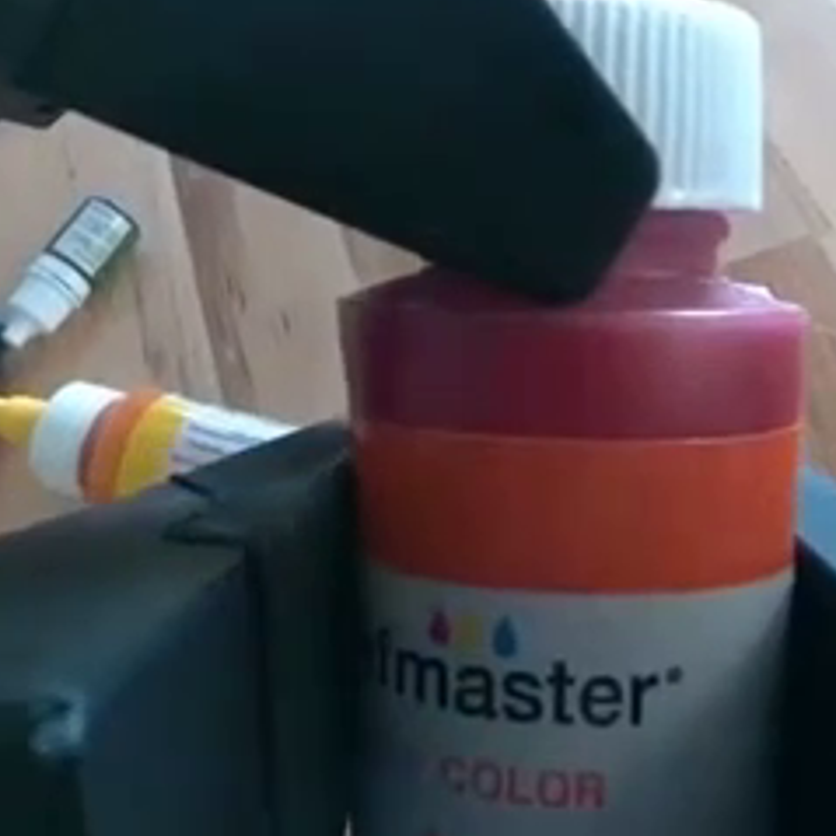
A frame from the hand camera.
To shift a digital zoom from framing the yellow-labelled bottle at 106,438 to framing the orange label at 501,512, which horizontal direction must the view pan in the image, left or right?
(a) left
(b) right

(b) right

Cutting a taut straight cable from the camera to each object, which object, the yellow-labelled bottle at 106,438 or the orange label at 501,512, gets the longer cable?
(a) the yellow-labelled bottle
(b) the orange label

(a) the yellow-labelled bottle

If you cut the photo vertically between the red bottle at 578,435 and the yellow-labelled bottle at 106,438, would the yellow-labelled bottle at 106,438 be on the right-hand piece?
(a) yes
(b) no

(b) no

With x growing to the right, is centre_x minus the red bottle at 578,435's x greater than zero?
(a) no
(b) yes

(a) no

